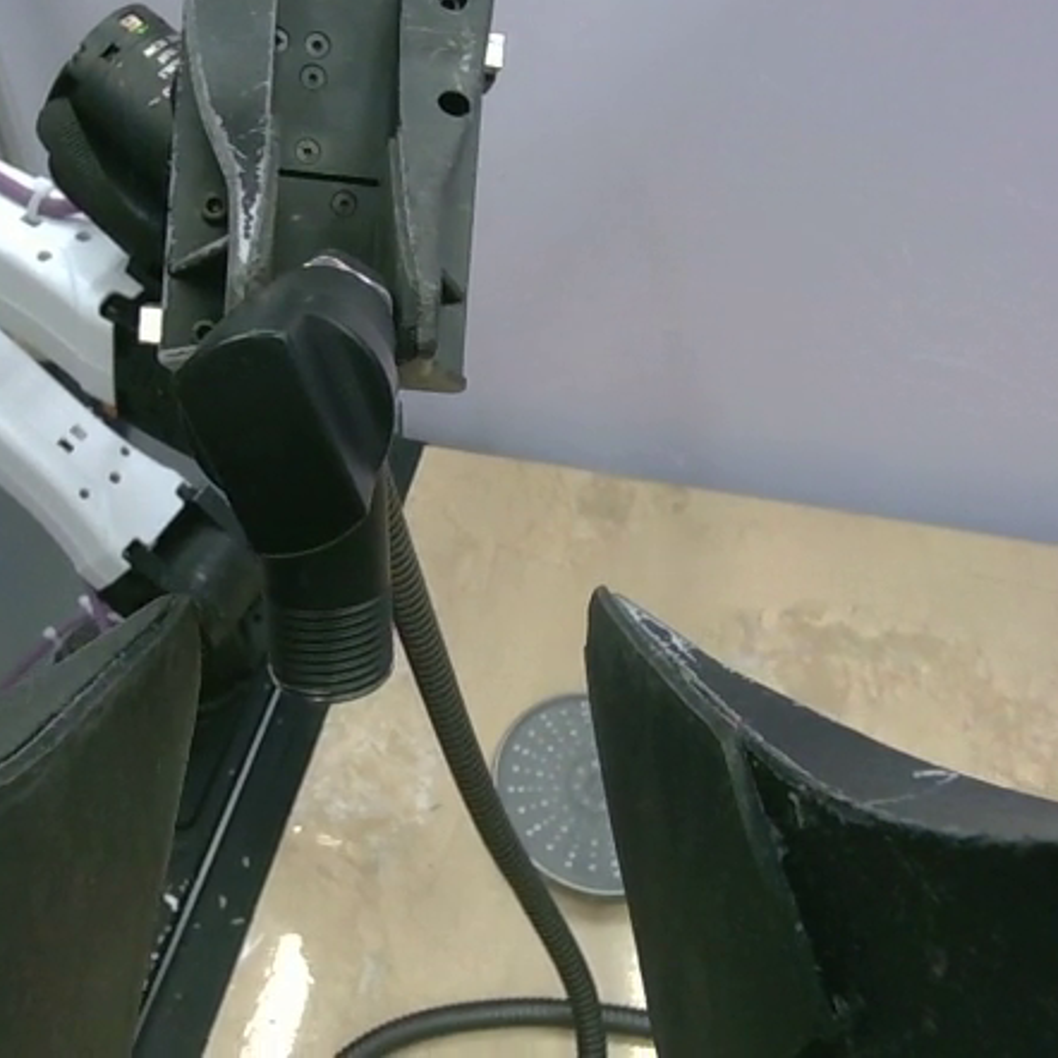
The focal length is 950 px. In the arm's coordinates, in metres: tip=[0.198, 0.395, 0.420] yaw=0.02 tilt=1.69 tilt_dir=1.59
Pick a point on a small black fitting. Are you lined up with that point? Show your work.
Small black fitting: at (290, 400)
Spot straight below the gripper: (390, 611)
Error right in the image ≈ -0.009 m
Error up in the image ≈ -0.016 m, ignoring height (the point only appears above the landing spot because of the viewpoint)
Image right, in the arm's axes = (cos(yaw), sin(yaw)) = (cos(0.02), sin(0.02)) = (1.000, 0.020)
Image up, in the arm's axes = (-sin(yaw), cos(yaw)) = (-0.020, 1.000)
Move = error right · image right + error up · image up = -0.009 · (1.000, 0.020) + (-0.016) · (-0.020, 1.000) = (-0.009, -0.016) m
Target = tip + move = (0.198, 0.395) + (-0.009, -0.016) = (0.189, 0.379) m
Distance to move = √((-0.009)² + (-0.016)²) = 0.018 m
Lined up (within 0.02 m)? 0.018 < 0.02, so yes
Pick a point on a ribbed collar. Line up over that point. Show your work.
Ribbed collar: at (329, 613)
Spot straight below the gripper: (390, 611)
Error right in the image ≈ -0.009 m
Error up in the image ≈ -0.006 m
Image right, in the arm's axes = (cos(yaw), sin(yaw)) = (cos(0.02), sin(0.02)) = (1.000, 0.020)
Image up, in the arm's axes = (-sin(yaw), cos(yaw)) = (-0.020, 1.000)
Move = error right · image right + error up · image up = -0.009 · (1.000, 0.020) + (-0.006) · (-0.020, 1.000) = (-0.009, -0.006) m
Target = tip + move = (0.198, 0.395) + (-0.009, -0.006) = (0.189, 0.389) m
Distance to move = √((-0.009)² + (-0.006)²) = 0.011 m
Already lined up (within 0.02 m)? 0.011 < 0.02, so yes
